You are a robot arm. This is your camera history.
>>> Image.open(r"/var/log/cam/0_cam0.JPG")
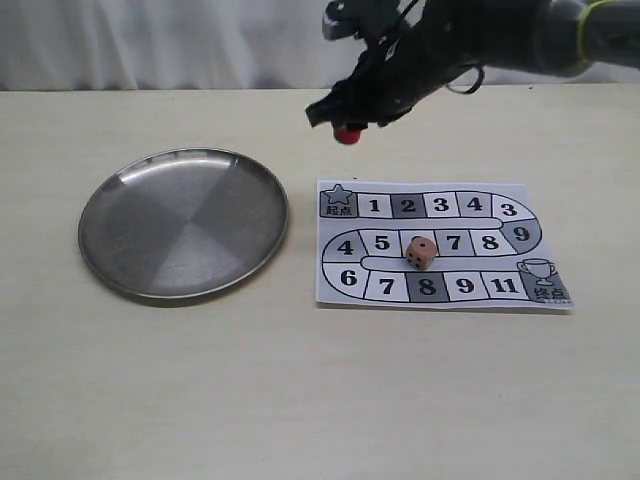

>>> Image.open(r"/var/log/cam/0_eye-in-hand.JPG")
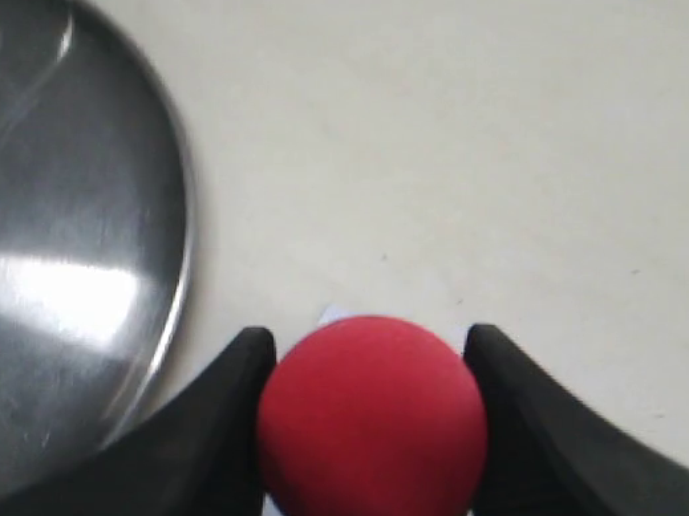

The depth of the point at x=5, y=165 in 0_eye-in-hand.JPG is 27.9 centimetres.
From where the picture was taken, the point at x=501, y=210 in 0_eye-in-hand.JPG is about 27.0 centimetres away.
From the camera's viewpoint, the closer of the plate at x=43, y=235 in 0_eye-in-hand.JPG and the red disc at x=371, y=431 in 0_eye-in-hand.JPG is the red disc.
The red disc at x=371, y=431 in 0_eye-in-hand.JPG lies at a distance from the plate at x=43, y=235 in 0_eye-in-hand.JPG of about 21.9 centimetres.
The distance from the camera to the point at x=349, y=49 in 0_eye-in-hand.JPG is 29.1 centimetres.
